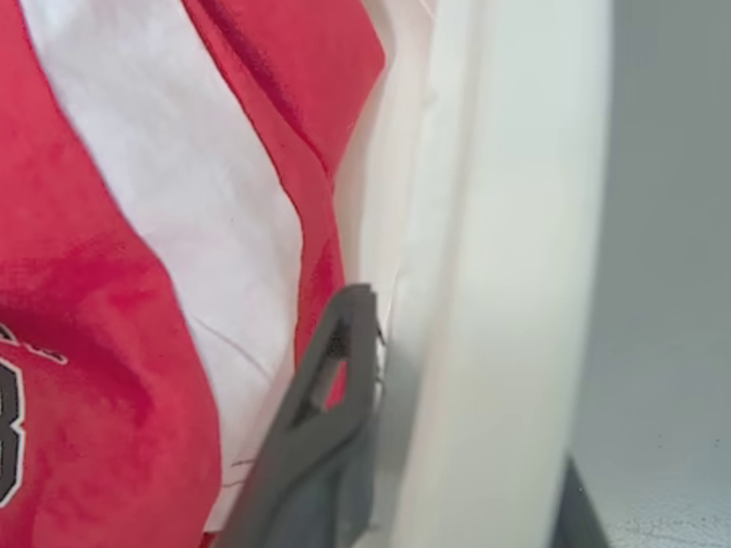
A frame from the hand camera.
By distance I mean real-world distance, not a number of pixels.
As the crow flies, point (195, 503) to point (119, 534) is 0.017 metres.
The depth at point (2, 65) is 0.152 metres.
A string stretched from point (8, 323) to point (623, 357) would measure 0.156 metres.
